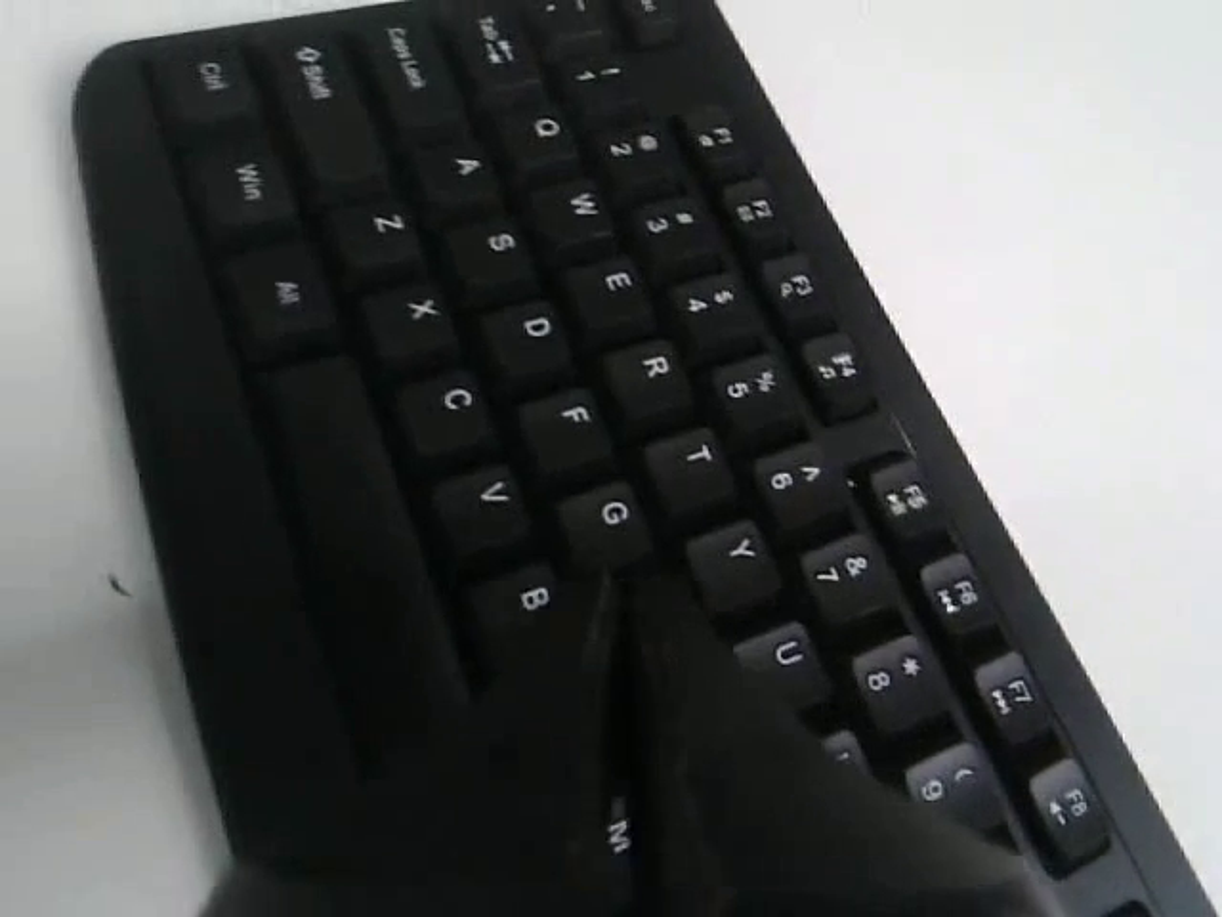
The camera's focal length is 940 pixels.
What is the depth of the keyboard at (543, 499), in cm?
17.2
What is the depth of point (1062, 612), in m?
0.202
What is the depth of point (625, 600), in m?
0.104
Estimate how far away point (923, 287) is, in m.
0.227
